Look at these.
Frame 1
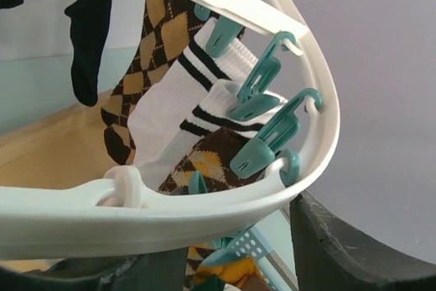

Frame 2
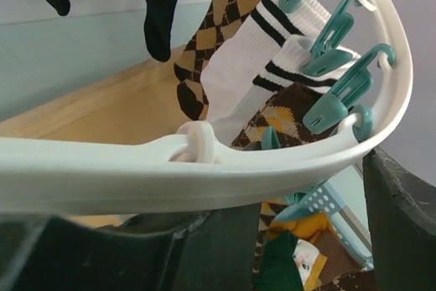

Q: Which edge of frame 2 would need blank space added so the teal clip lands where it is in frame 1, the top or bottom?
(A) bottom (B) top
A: (B) top
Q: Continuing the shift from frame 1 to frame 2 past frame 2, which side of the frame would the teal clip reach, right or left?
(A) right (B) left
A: (A) right
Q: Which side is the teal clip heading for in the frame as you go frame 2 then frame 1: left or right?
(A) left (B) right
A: (A) left
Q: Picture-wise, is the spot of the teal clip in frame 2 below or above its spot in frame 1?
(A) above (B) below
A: (A) above
